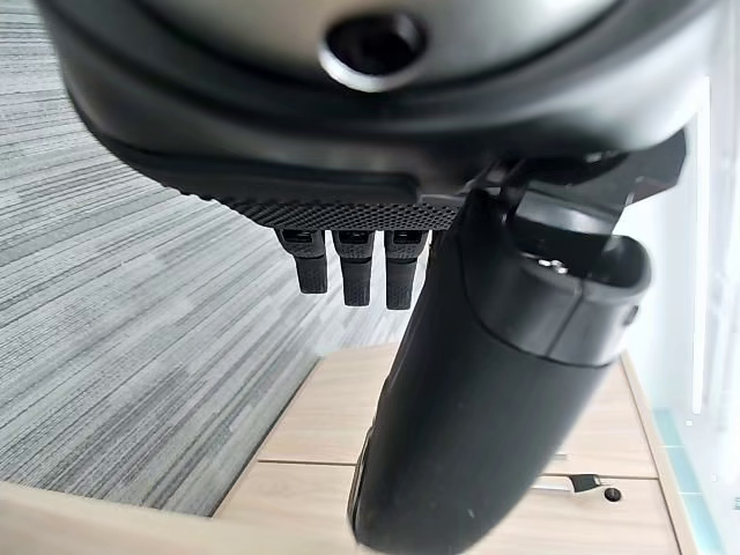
the point at (619, 126) camera range (cm): 5.0
more remote of the point at (278, 357) and the point at (63, 41): point at (278, 357)
the point at (408, 409) to the point at (69, 300) dist (cm): 76.9
